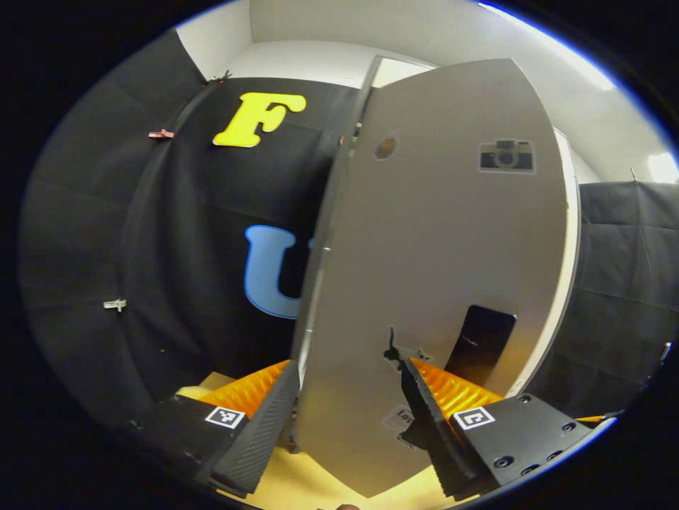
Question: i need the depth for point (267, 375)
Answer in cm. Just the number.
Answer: 11.3

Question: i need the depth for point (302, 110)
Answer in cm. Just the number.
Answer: 65.4

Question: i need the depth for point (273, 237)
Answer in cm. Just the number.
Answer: 65.7

